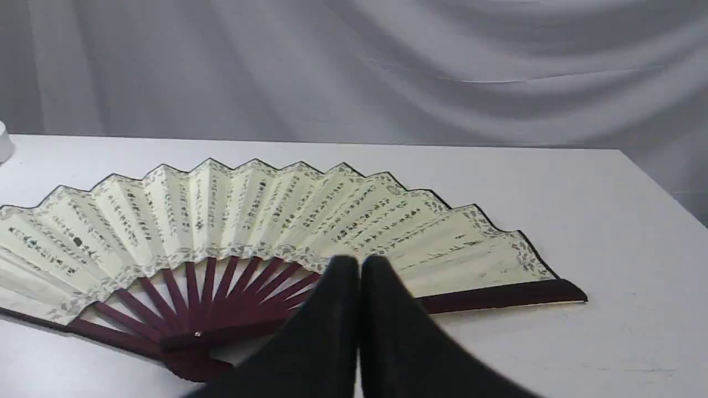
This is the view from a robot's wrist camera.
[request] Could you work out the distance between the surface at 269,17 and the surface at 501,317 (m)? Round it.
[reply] About 0.92 m
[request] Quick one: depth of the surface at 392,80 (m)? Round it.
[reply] About 1.24 m
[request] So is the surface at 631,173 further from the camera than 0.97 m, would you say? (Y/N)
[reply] N
